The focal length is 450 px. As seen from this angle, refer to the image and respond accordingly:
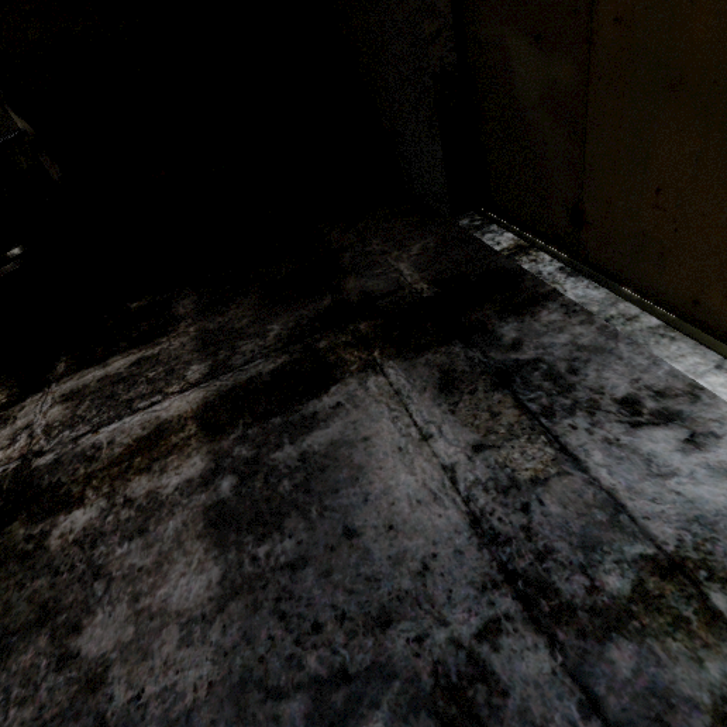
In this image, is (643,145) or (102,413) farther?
(102,413)

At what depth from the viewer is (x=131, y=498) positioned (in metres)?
2.81

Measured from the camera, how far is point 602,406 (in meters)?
2.48

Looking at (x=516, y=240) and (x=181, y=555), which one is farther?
(x=516, y=240)

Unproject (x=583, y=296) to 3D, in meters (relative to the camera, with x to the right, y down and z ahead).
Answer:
(1.51, -0.47, 3.15)

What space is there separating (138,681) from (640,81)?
3.75 meters

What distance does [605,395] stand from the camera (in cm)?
252

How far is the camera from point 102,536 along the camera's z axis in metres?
2.66

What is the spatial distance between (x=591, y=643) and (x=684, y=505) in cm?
74

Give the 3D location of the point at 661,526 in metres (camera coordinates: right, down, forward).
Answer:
(1.25, 0.68, 1.99)

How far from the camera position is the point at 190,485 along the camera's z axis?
2.77 m

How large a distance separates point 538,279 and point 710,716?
257 centimetres

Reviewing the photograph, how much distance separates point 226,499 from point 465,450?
1394 millimetres

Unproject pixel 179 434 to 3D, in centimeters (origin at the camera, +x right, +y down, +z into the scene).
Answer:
(-129, 49, 313)

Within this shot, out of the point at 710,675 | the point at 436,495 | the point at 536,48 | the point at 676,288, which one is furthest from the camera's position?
the point at 536,48

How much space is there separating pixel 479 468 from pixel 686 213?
173cm

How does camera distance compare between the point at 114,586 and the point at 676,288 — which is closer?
the point at 114,586

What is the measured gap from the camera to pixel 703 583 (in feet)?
5.93

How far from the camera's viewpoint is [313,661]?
193 cm

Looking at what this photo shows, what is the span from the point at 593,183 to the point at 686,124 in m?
0.73

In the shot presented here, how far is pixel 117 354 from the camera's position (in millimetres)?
4149

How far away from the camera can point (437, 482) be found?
7.82ft

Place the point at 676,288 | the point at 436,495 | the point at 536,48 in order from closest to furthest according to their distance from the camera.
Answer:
the point at 436,495, the point at 676,288, the point at 536,48
